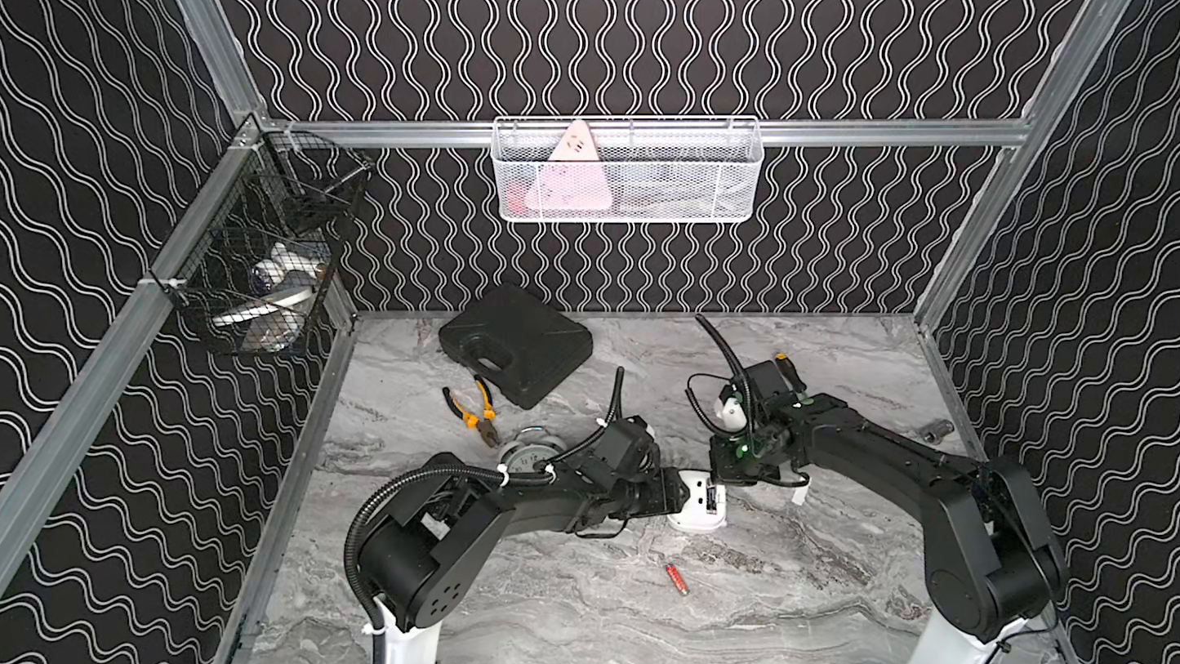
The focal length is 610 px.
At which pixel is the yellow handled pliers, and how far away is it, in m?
(485, 425), 1.055 m
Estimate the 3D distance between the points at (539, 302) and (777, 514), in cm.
61.0
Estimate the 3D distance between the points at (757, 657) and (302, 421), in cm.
87.2
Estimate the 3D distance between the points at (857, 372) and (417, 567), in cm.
92.0
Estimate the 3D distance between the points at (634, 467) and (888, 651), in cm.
44.0
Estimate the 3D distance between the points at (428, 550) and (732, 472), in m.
0.465
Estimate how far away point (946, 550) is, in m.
0.486
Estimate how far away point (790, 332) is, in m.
1.212
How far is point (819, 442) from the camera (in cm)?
65.1
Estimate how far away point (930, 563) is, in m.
0.521
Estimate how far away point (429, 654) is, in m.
0.604
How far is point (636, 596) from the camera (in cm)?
88.1
